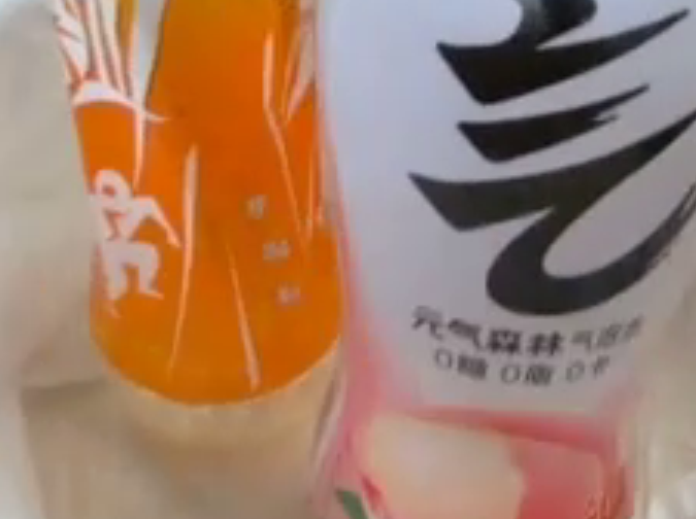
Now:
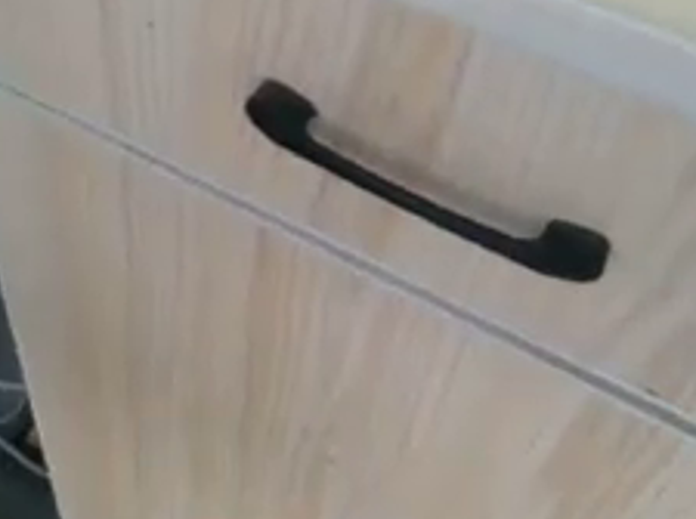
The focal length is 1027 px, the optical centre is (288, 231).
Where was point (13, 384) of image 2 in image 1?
out of view
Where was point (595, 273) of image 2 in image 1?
out of view
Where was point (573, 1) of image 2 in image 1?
out of view
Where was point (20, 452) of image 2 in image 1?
out of view
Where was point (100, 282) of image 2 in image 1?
out of view
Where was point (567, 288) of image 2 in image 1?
out of view
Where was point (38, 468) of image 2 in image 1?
out of view
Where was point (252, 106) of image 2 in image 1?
out of view
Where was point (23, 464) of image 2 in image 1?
out of view
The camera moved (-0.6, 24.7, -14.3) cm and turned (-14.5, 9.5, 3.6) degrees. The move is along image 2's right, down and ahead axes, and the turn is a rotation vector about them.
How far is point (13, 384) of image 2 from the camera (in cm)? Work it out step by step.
Match in image 1: out of view, so can't triangulate
Depth: about 126.9 cm
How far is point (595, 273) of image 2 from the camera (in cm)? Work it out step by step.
Match in image 1: out of view, so can't triangulate
Depth: about 32.9 cm
